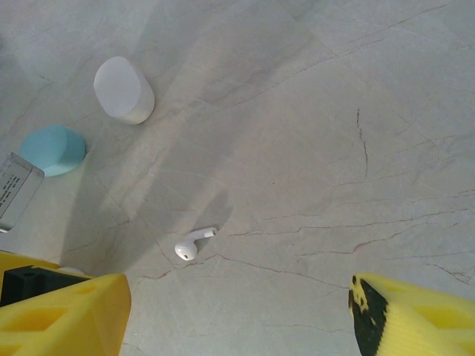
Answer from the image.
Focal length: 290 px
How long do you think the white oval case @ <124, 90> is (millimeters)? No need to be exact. about 61 millimetres
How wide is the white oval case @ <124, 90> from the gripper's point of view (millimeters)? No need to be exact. about 43 millimetres
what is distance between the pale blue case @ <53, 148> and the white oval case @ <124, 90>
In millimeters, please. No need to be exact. about 83 millimetres
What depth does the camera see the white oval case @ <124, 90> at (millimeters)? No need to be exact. about 233 millimetres
